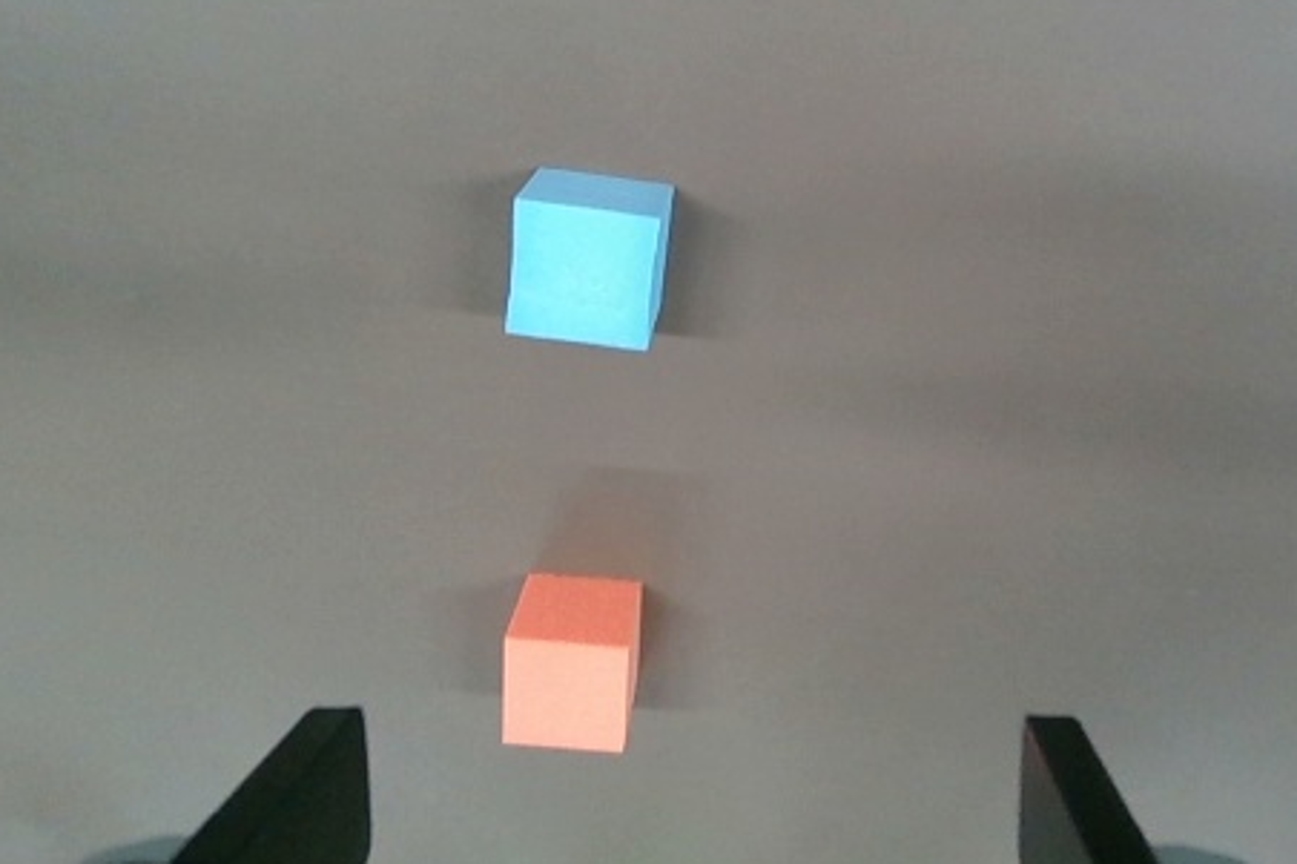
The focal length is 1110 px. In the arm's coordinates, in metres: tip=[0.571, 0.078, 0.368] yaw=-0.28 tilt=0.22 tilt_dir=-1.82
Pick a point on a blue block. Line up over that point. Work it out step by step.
Blue block: at (589, 236)
Spot straight below the gripper: (740, 201)
Error right in the image ≈ -0.061 m
Error up in the image ≈ -0.001 m
Image right, in the arm's axes = (cos(yaw), sin(yaw)) = (cos(-0.28), sin(-0.28)) = (0.961, -0.276)
Image up, in the arm's axes = (-sin(yaw), cos(yaw)) = (0.276, 0.961)
Move = error right · image right + error up · image up = -0.061 · (0.961, -0.276) + (-0.001) · (0.276, 0.961) = (-0.059, 0.016) m
New position = tip + move = (0.571, 0.078) + (-0.059, 0.016) = (0.512, 0.094) m
Distance to move = √((-0.059)² + 0.016²) = 0.061 m
Already lined up (within 0.02 m)? 0.061 ≥ 0.02, so no
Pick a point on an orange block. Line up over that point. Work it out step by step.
Orange block: at (572, 644)
Spot straight below the gripper: (740, 201)
Error right in the image ≈ -0.085 m
Error up in the image ≈ -0.203 m
Image right, in the arm's axes = (cos(yaw), sin(yaw)) = (cos(-0.28), sin(-0.28)) = (0.961, -0.276)
Image up, in the arm's axes = (-sin(yaw), cos(yaw)) = (0.276, 0.961)
Move = error right · image right + error up · image up = -0.085 · (0.961, -0.276) + (-0.203) · (0.276, 0.961) = (-0.138, -0.172) m
New position = tip + move = (0.571, 0.078) + (-0.138, -0.172) = (0.433, -0.094) m
Distance to move = √((-0.138)² + (-0.172)²) = 0.221 m
Already lined up (within 0.02 m)? 0.221 ≥ 0.02, so no
